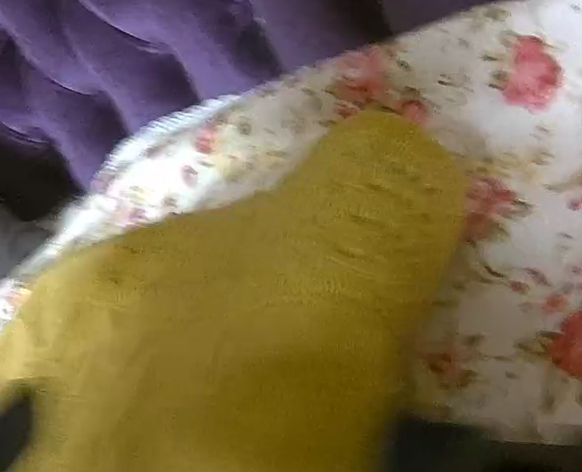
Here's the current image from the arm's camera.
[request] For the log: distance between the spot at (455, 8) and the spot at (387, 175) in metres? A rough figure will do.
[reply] It comes to 0.15 m.
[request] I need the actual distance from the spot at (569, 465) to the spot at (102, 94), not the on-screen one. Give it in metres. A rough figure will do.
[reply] The distance is about 0.49 m.
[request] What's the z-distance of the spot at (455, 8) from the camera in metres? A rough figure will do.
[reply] Its depth is about 0.26 m.
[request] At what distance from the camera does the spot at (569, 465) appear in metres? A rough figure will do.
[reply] Around 0.08 m.
